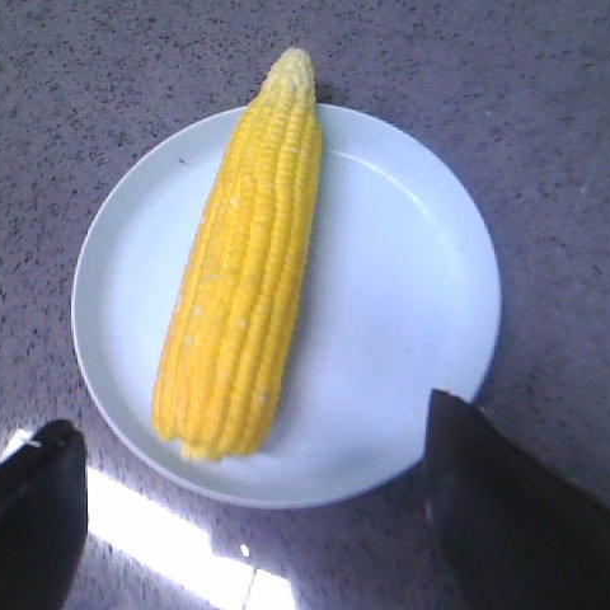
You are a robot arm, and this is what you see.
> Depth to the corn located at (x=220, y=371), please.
Approximately 237 mm.
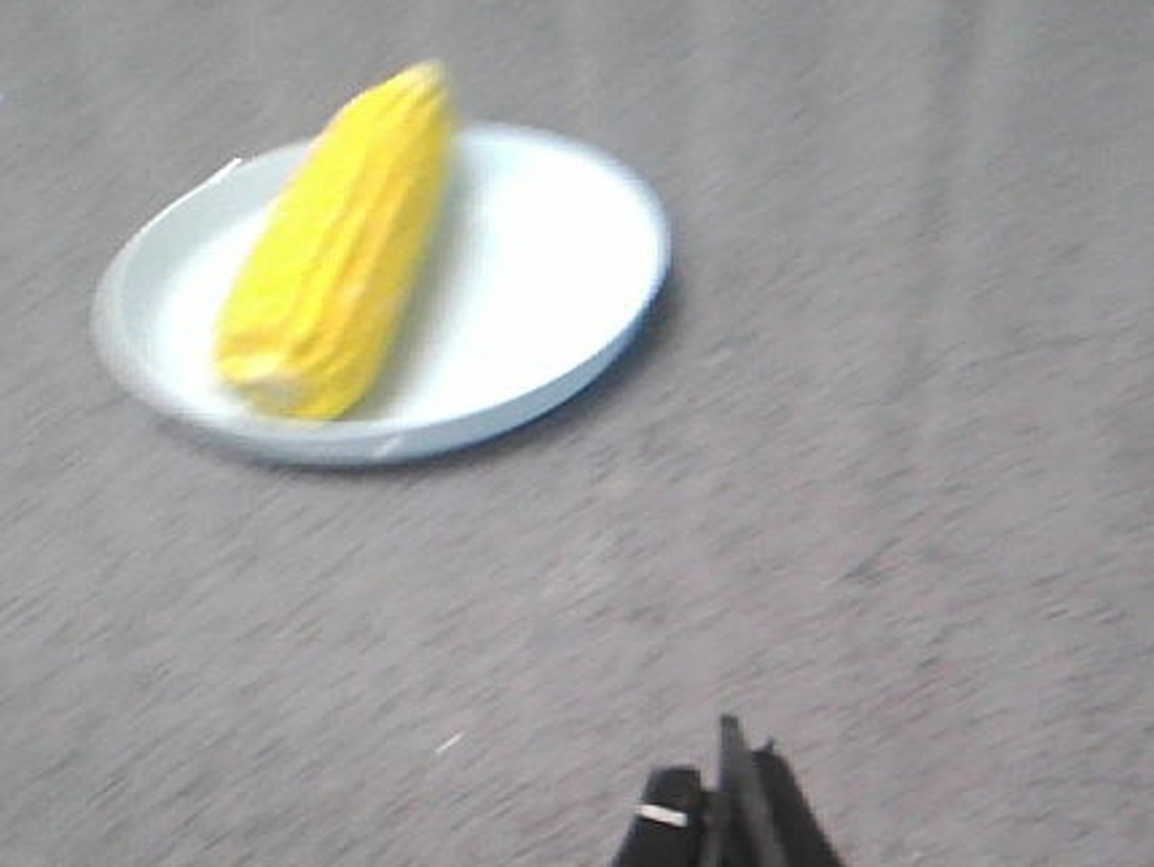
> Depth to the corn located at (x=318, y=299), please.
Approximately 397 mm.
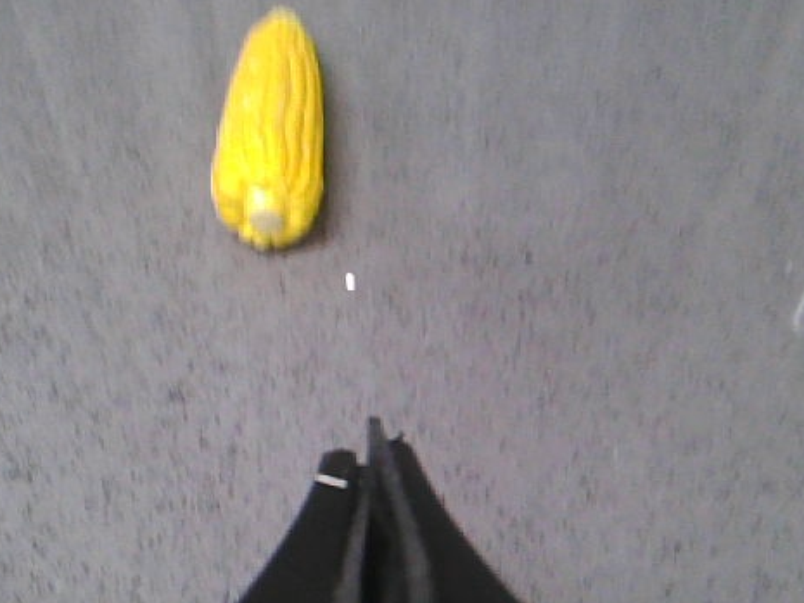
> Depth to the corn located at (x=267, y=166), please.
Approximately 371 mm.
